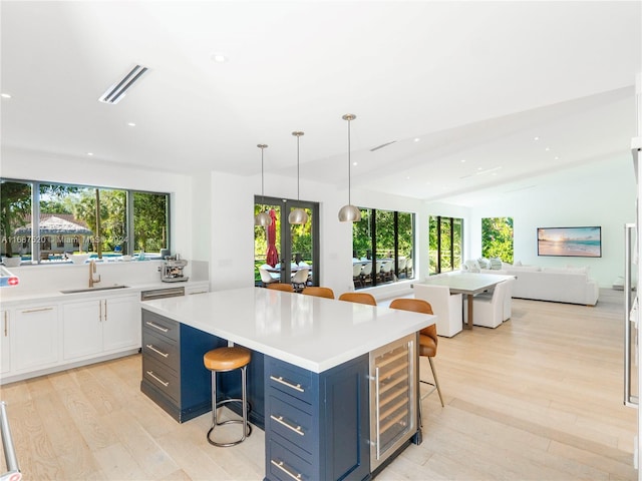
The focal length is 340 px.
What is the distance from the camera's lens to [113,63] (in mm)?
2156

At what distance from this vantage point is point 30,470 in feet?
7.32

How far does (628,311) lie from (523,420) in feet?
4.61

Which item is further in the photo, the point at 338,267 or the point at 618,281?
the point at 618,281

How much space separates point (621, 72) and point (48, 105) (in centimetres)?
421

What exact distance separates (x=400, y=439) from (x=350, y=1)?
260 centimetres

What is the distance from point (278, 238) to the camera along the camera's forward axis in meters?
6.17

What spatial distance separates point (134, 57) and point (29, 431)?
2908 mm

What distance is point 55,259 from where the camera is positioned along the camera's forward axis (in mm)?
4387

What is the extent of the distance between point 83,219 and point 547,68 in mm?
5261

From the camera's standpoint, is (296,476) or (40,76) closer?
(296,476)

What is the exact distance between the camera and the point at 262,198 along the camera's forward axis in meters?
5.87

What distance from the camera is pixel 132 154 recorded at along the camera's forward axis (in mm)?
4223

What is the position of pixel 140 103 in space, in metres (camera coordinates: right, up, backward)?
(-1.45, 1.10, -2.76)

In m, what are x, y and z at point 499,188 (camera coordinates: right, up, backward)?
(5.41, 1.57, -10.42)

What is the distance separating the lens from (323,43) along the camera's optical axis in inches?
76.4

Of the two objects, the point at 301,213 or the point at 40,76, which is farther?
the point at 301,213

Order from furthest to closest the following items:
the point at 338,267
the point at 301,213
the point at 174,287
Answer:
1. the point at 338,267
2. the point at 174,287
3. the point at 301,213

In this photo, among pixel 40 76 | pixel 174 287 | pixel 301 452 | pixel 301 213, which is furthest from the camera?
pixel 174 287

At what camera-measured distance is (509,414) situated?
2873mm

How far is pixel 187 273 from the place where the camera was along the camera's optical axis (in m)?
5.38

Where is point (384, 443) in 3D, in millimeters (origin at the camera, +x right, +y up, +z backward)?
(405, -1290, -2180)

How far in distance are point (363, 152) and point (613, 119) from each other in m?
3.86
